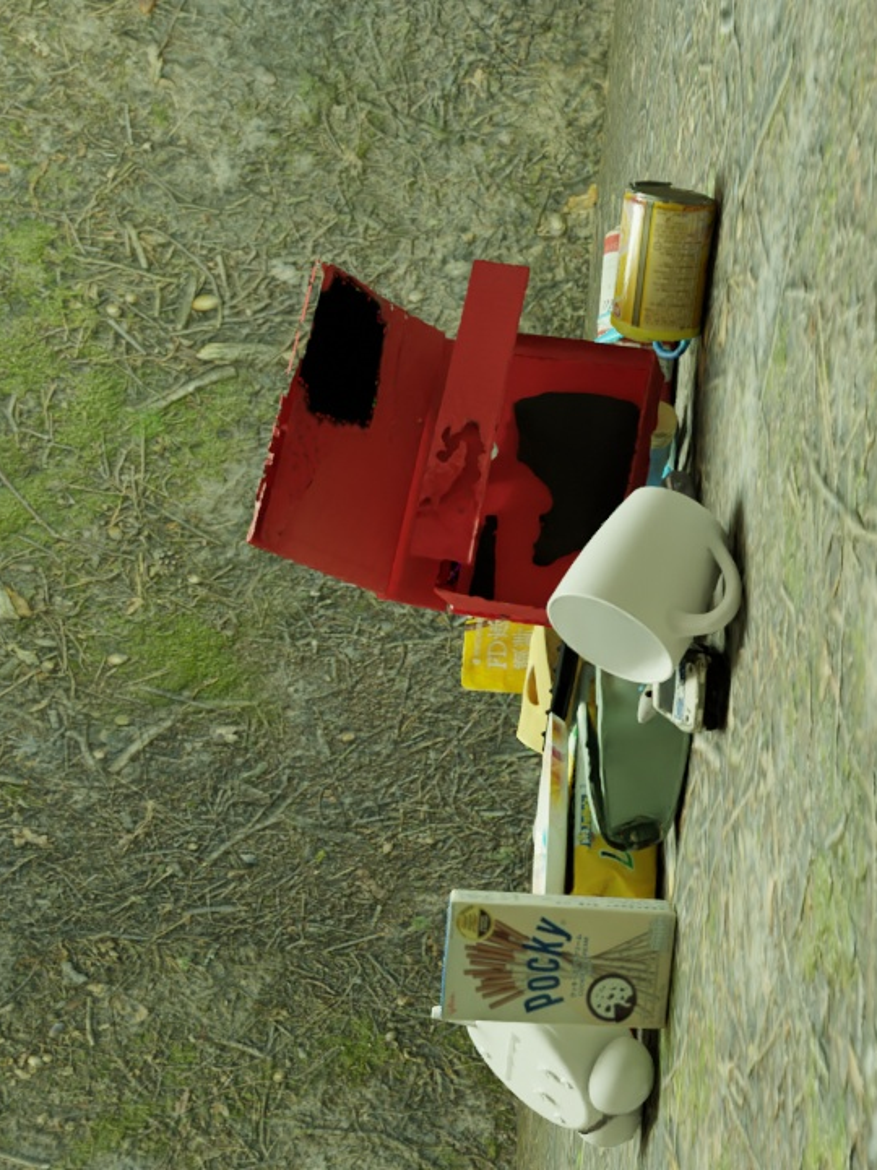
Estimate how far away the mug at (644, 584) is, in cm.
84.8
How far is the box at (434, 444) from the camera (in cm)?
107.7
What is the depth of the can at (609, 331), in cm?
125.8
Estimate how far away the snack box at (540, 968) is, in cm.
98.5
